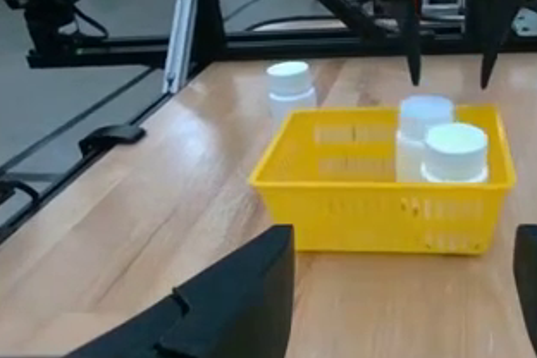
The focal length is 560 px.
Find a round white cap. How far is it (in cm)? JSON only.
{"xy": [455, 157], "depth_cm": 31.8}
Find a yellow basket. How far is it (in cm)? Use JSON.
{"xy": [343, 197], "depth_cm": 32.7}
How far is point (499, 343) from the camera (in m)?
0.279
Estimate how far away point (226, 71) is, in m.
0.709
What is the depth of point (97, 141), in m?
0.543
